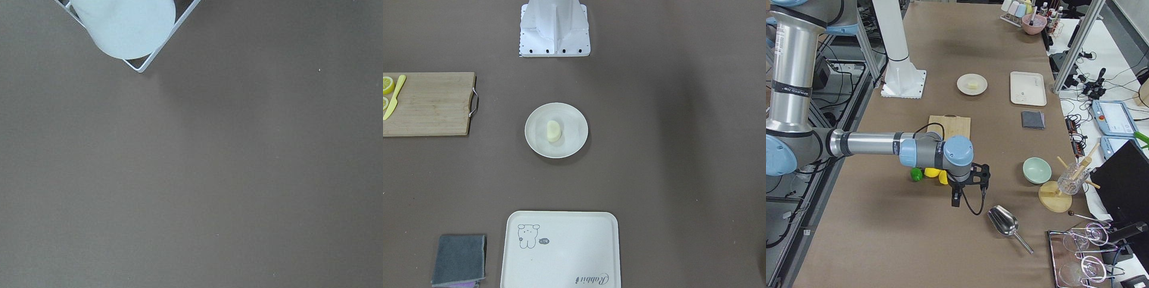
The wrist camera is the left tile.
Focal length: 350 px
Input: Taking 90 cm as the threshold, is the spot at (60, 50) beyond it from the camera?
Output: no
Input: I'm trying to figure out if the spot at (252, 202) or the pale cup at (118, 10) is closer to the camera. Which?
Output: pale cup at (118, 10)
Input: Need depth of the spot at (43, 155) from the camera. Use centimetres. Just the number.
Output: 39.3
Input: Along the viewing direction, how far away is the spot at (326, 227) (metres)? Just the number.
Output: 0.373
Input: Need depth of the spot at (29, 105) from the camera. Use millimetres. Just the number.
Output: 392
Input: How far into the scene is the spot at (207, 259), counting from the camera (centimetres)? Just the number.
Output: 38.2
